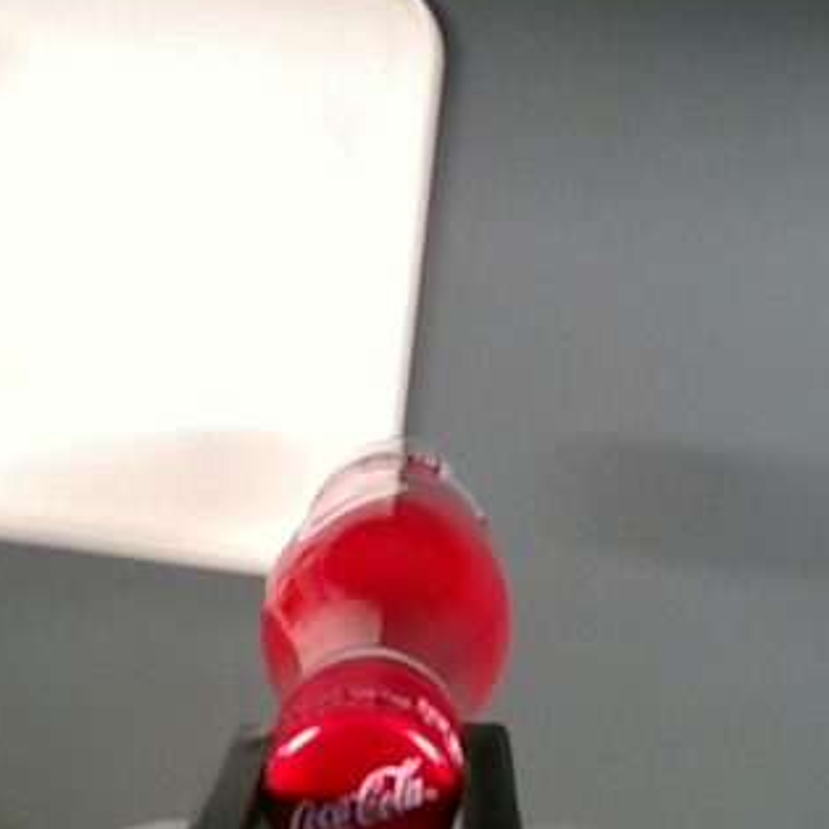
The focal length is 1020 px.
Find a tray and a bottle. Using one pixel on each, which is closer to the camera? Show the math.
Tray: pixel (96, 288), depth ≈ 45.6 cm
Bottle: pixel (388, 590), depth ≈ 18.1 cm
Comparison: 18.1 < 45.6
Answer: bottle
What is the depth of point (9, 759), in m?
0.518
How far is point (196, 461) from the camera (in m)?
0.473
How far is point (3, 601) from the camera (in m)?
0.496
